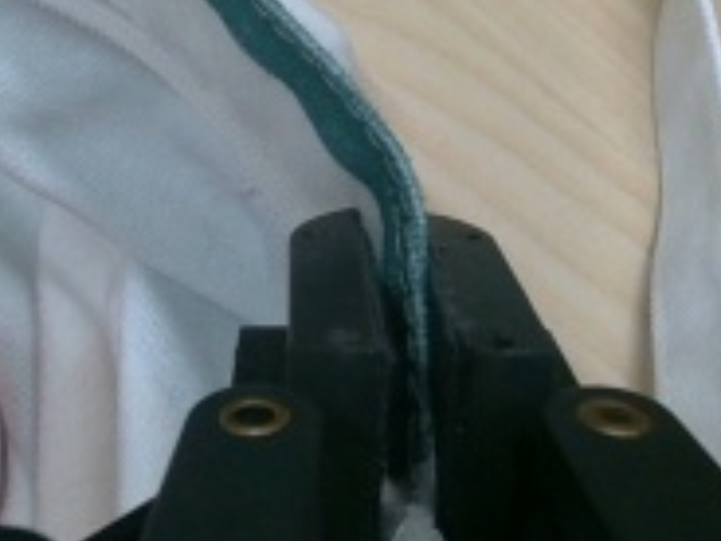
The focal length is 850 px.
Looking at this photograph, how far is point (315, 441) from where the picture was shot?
69mm

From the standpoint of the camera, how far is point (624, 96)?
0.712ft

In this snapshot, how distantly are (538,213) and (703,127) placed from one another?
4.7 centimetres

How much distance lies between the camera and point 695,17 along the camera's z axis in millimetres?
217

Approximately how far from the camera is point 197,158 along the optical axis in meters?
0.132

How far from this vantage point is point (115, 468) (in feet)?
0.484

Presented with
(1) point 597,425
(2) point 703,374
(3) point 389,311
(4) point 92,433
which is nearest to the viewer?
(1) point 597,425

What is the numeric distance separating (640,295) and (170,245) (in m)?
0.112

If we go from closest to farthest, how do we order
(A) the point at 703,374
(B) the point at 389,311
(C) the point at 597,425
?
(C) the point at 597,425
(B) the point at 389,311
(A) the point at 703,374

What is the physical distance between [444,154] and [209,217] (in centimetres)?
7.8

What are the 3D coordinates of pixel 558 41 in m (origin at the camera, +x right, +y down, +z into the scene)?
(0.050, -0.059, 0.218)

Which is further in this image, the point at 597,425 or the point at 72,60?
the point at 72,60

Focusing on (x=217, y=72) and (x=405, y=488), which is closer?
(x=405, y=488)

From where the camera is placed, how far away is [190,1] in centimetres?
10.3

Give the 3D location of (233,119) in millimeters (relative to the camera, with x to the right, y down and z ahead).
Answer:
(-18, -22, 120)

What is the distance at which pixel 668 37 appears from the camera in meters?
0.221

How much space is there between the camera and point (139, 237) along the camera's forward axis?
0.145 meters

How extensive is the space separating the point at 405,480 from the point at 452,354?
17mm

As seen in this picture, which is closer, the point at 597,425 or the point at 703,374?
the point at 597,425

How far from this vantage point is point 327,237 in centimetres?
10.0

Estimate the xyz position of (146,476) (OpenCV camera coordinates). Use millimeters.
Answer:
(-35, 34, 140)

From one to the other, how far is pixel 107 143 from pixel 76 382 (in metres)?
0.051

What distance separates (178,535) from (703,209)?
0.574ft
